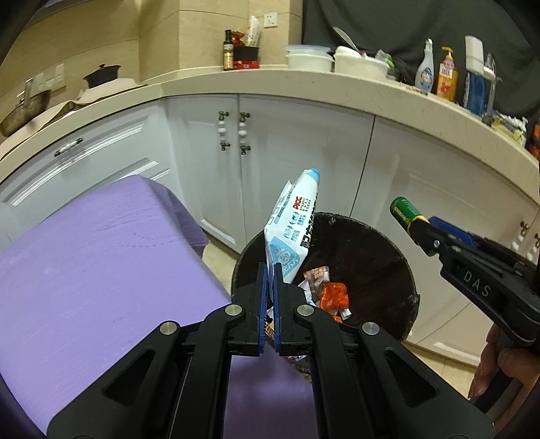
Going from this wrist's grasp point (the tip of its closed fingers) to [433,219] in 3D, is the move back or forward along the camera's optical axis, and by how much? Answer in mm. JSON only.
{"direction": "forward", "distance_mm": 21}

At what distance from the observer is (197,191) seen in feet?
2.76

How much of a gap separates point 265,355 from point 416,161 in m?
0.39

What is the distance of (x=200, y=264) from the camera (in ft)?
0.67

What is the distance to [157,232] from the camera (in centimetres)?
22.7

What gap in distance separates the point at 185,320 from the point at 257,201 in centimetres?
51.6

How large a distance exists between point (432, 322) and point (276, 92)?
2.466 feet

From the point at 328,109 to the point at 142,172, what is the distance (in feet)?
2.37

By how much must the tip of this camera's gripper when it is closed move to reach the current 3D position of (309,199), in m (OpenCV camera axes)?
(0.031, -0.051, 0.039)

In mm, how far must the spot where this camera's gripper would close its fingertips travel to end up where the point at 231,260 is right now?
852

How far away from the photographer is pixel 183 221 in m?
0.51

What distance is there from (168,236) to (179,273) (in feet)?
0.20

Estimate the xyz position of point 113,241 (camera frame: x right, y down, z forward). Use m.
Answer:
(-0.200, 0.029, 0.206)

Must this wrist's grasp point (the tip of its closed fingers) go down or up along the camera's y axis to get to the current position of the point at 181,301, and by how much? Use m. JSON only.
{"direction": "down", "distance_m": 0.038}

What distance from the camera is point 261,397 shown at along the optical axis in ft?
0.34

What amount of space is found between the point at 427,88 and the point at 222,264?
1.20 meters

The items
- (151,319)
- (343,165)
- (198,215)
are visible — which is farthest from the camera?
(198,215)

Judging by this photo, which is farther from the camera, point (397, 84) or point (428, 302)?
point (397, 84)

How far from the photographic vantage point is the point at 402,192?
0.36 m

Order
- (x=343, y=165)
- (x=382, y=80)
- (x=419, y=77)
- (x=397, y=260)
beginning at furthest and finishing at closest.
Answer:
(x=419, y=77)
(x=382, y=80)
(x=343, y=165)
(x=397, y=260)

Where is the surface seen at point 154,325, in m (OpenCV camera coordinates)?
(-0.099, 0.090, 0.139)

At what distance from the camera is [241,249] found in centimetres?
86.5

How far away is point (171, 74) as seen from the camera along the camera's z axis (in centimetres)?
68.7

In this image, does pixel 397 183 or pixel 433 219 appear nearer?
pixel 433 219

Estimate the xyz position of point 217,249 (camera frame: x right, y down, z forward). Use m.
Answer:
(-0.267, 0.152, 0.988)

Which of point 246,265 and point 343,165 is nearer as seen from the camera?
point 246,265

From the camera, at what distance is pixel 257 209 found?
0.67 m
